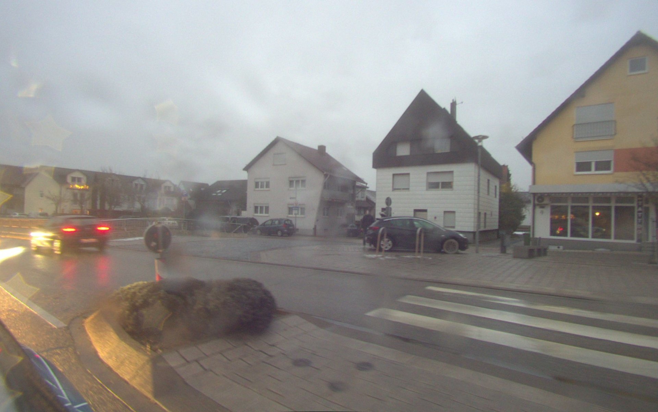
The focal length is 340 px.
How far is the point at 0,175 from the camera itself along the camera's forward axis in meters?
66.0

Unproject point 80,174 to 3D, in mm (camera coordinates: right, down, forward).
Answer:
(-43160, -5134, 60504)

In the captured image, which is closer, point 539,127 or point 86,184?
point 539,127

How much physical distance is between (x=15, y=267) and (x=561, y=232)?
90.1ft

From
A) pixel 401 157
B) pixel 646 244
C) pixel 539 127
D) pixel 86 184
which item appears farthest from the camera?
pixel 86 184

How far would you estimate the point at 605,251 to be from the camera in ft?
68.3

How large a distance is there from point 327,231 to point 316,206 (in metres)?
3.94

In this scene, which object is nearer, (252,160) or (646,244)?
(646,244)

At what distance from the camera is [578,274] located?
8.46m

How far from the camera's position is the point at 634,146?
798 inches

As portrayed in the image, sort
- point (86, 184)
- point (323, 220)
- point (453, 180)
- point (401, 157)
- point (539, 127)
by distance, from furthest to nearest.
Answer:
point (86, 184)
point (323, 220)
point (401, 157)
point (453, 180)
point (539, 127)

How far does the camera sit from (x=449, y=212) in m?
28.0

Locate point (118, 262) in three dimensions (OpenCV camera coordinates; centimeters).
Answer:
(-649, 177, 1082)

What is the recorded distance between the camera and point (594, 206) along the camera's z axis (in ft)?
70.0

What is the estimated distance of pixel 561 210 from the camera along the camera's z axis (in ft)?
73.4

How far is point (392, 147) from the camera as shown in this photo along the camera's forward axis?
101 ft

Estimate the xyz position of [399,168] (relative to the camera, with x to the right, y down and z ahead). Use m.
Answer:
(6.74, -3.11, 30.48)

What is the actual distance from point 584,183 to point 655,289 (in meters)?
18.0

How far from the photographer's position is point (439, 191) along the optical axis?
2837 cm

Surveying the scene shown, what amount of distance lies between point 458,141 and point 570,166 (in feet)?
25.9

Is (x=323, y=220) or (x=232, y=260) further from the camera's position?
(x=323, y=220)

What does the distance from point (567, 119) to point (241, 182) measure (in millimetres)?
49181

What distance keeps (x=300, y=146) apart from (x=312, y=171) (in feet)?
21.7
